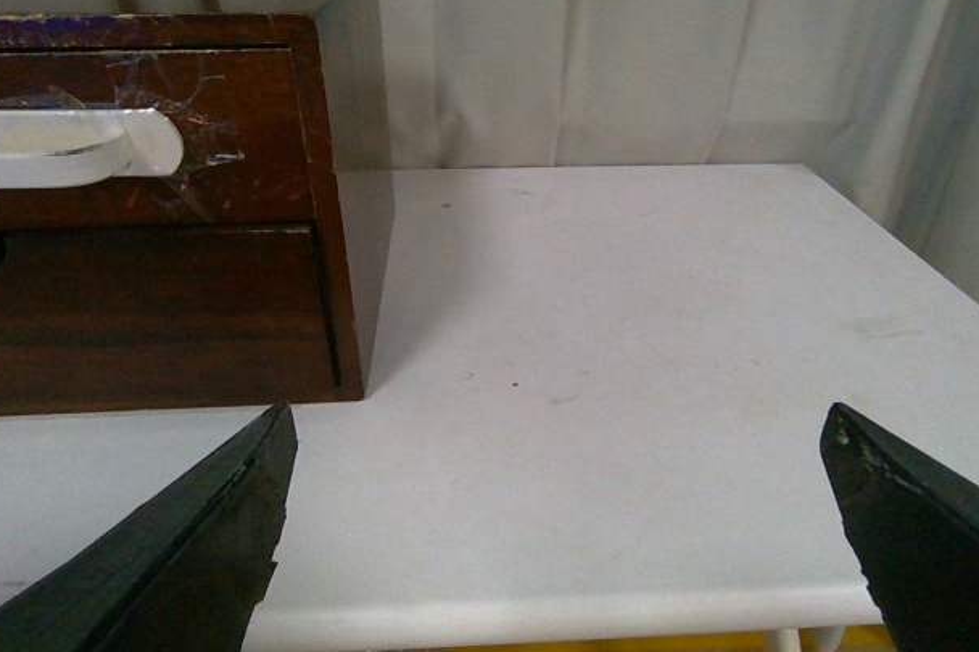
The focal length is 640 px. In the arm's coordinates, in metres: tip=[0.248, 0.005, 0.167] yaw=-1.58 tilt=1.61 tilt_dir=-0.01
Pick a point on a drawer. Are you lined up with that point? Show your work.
Drawer: at (144, 317)
Spot straight below the gripper: below the image
Offset right in the image ≈ -0.191 m
Offset up in the image ≈ 0.199 m
Image right, in the arm's axes = (cos(yaw), sin(yaw)) = (cos(-1.58), sin(-1.58)) = (-0.009, -1.000)
Image up, in the arm's axes = (-sin(yaw), cos(yaw)) = (1.000, -0.009)
Move = offset right × image right + offset up × image up = -0.191 × (-0.009, -1.000) + 0.199 × (1.000, -0.009) = (0.201, 0.189) m
Goal = tip + move = (0.248, 0.005) + (0.201, 0.189) = (0.449, 0.194) m
Distance to move = √(0.201² + 0.189²) = 0.276 m
Lined up (within 0.02 m)? 0.276 ≥ 0.02, so no
